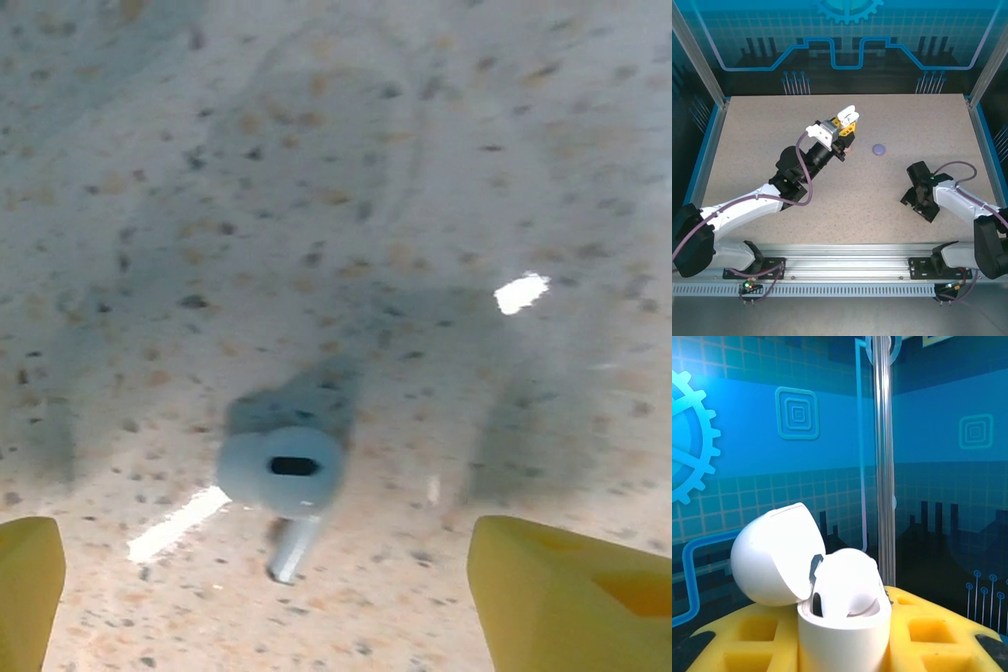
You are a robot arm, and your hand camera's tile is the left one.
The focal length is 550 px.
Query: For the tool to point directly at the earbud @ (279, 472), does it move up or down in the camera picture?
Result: Up.
